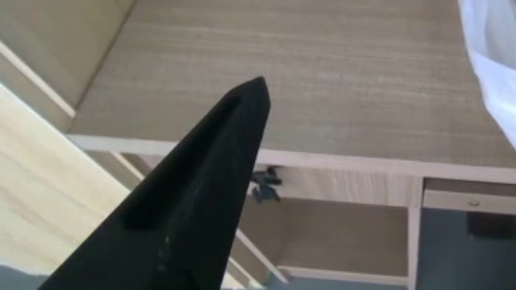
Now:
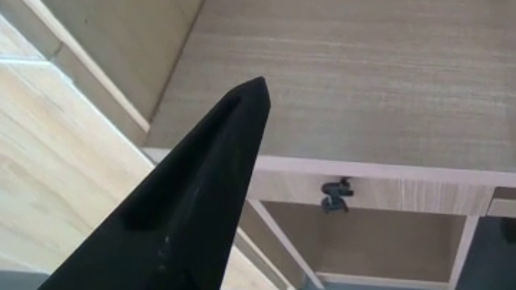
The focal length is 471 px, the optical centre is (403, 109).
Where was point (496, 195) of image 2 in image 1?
[426, 186]
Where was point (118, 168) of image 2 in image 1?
[49, 156]
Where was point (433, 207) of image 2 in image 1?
[369, 197]
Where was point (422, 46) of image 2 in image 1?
[353, 38]
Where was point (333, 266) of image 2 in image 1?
[294, 260]
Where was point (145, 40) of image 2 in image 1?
[71, 28]
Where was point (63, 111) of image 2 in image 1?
out of view
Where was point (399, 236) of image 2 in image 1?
[361, 230]
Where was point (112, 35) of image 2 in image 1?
[30, 21]
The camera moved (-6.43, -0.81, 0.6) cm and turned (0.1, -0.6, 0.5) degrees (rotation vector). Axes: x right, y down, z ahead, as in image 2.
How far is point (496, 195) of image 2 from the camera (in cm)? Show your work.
Same point in image 1: (426, 186)
Lens distortion: small
Corrected for the turn = (426, 186) rotated by (-0.1, 0.6, -0.5) degrees = (432, 187)
Parallax in x = 432 - 496 = -64 px
Pixels from centre = 432 - 403 = 29 px
Depth = (focal length · move right - pixels from centre · move ahead) / parallax = (471 · (-6.43) - 29 · 0.6) / (-64) = (-3028.53 - 17.4) / (-64) = -3045.93 / (-64) = 47.6 cm
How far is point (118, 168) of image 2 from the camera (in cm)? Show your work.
Same point in image 1: (49, 156)
Lens distortion: small
Corrected for the turn = (49, 156) rotated by (-0.1, 0.6, -0.5) degrees = (57, 160)
Parallax in x = 57 - 118 = -61 px
Pixels from centre = 57 - 403 = -346 px
Depth = (focal length · move right - pixels from centre · move ahead) / parallax = (471 · (-6.43) - (-346) · 0.6) / (-61) = (-3028.53 - (-207.6)) / (-61) = -2820.93 / (-61) = 46.2 cm
